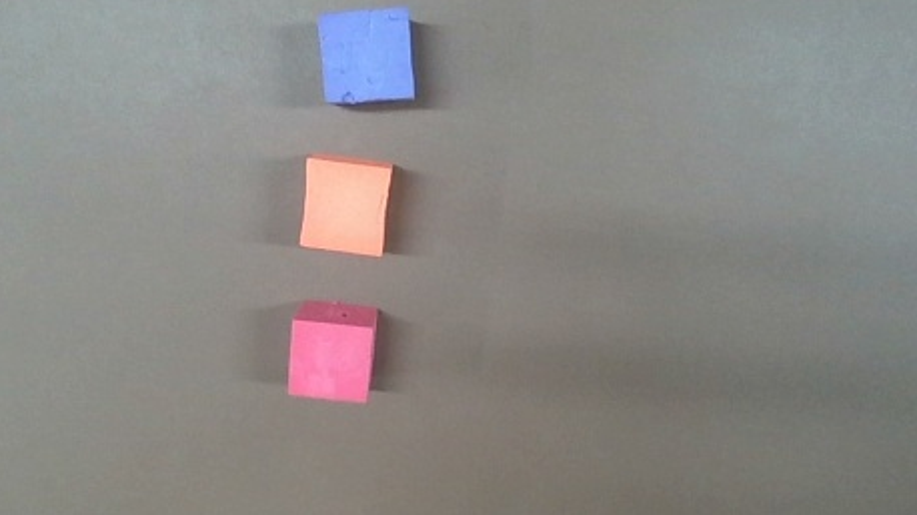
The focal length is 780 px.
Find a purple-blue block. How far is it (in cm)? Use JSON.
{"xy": [365, 47], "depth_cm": 52.4}
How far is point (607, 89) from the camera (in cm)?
58.6
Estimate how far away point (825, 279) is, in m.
0.62
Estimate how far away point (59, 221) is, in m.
0.61
